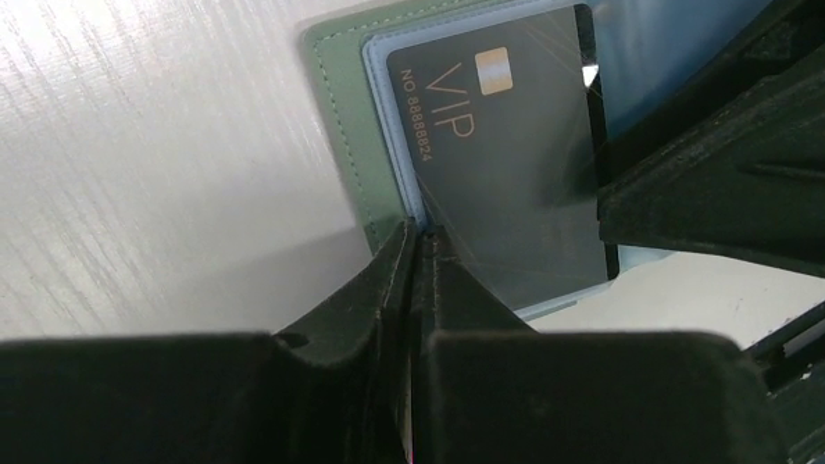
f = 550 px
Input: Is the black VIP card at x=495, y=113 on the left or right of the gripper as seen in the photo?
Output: right
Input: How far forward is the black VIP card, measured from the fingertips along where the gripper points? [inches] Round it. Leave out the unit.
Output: 1
